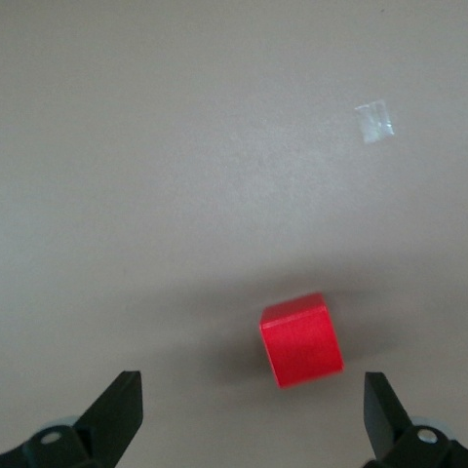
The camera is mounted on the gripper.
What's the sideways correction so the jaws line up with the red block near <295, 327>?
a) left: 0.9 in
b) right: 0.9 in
b)
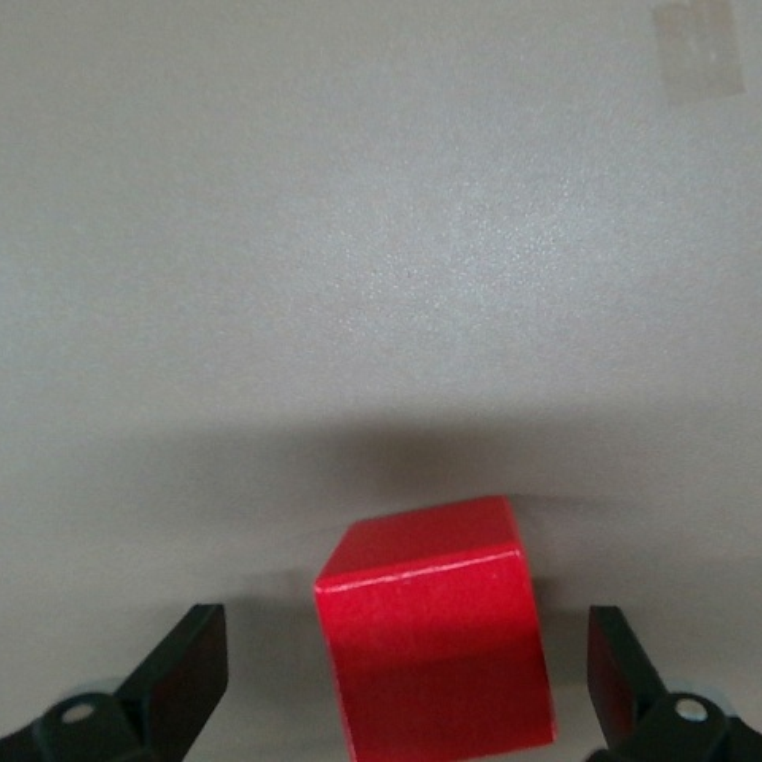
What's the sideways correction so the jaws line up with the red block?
right: 0.2 in
